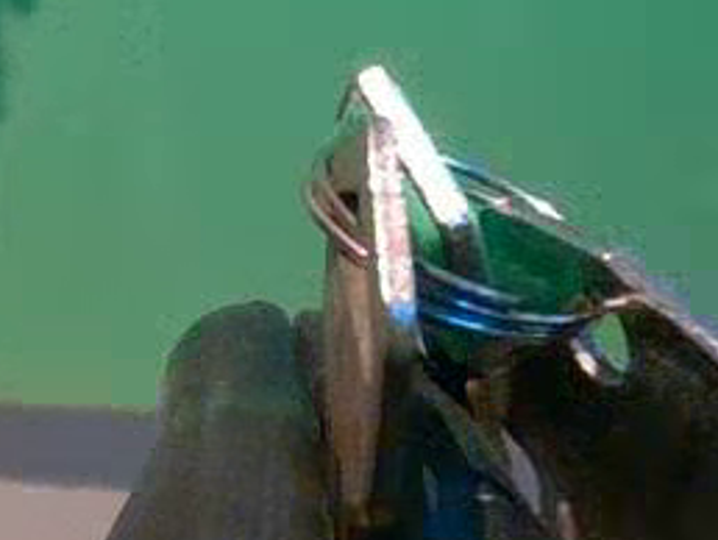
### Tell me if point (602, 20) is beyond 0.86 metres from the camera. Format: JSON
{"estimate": false}

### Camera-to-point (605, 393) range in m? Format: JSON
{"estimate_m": 0.087}

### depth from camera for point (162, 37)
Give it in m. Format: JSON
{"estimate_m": 0.379}

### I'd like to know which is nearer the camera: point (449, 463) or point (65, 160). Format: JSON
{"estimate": "point (449, 463)"}

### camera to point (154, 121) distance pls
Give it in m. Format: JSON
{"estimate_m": 0.394}

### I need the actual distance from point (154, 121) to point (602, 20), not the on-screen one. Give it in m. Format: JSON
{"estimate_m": 0.152}

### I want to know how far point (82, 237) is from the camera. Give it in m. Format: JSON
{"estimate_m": 0.421}

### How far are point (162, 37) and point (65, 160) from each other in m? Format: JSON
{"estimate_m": 0.063}

